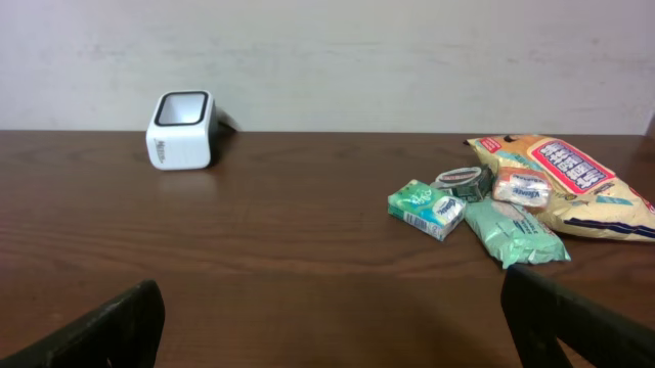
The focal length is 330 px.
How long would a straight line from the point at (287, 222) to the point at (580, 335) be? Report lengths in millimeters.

338 millimeters.

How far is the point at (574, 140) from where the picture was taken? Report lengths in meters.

0.574 meters.

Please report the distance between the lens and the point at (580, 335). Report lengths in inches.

2.6 inches.

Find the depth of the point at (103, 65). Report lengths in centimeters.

55.0 centimeters.

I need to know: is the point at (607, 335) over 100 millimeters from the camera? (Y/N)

N.

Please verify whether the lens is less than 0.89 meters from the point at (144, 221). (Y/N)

Y.

